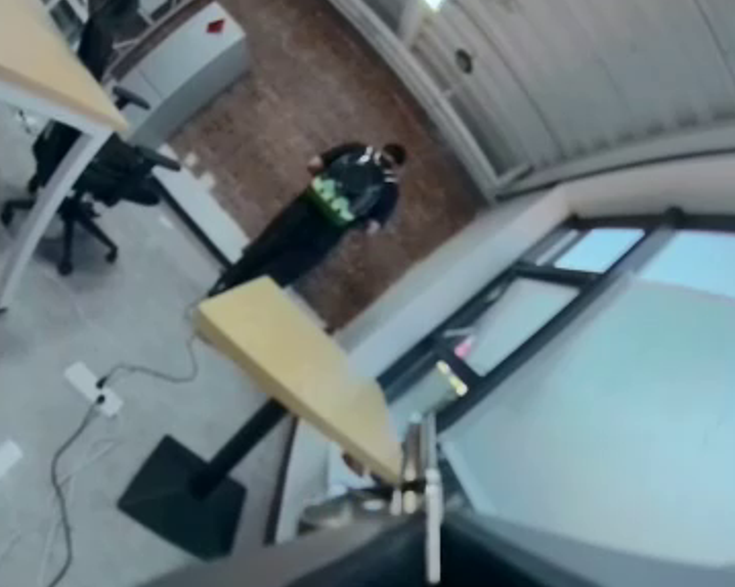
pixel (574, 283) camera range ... 1.56 m
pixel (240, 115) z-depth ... 3.05 m
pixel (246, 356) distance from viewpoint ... 0.60 m
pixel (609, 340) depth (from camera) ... 1.12 m
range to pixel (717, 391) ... 0.57 m
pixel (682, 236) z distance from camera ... 1.22 m
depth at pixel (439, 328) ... 2.29 m
